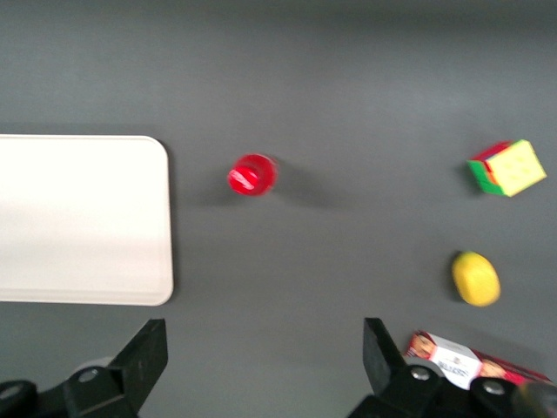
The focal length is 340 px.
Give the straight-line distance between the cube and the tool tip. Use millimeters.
439 mm.
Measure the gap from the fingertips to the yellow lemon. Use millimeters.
436 mm.
